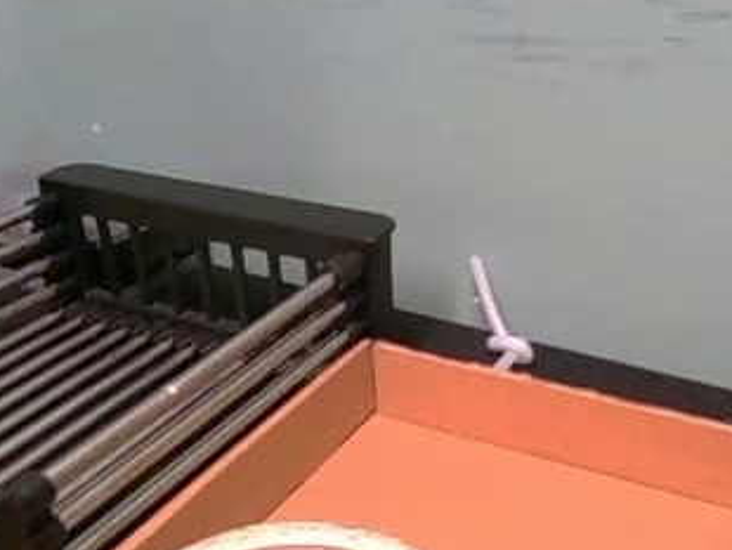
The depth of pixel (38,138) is 704 millimetres.
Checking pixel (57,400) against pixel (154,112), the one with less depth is pixel (57,400).
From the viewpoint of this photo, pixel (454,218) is 528 millimetres away.
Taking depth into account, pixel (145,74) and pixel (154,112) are 23 millimetres apart.
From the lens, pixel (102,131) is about 664 millimetres away.
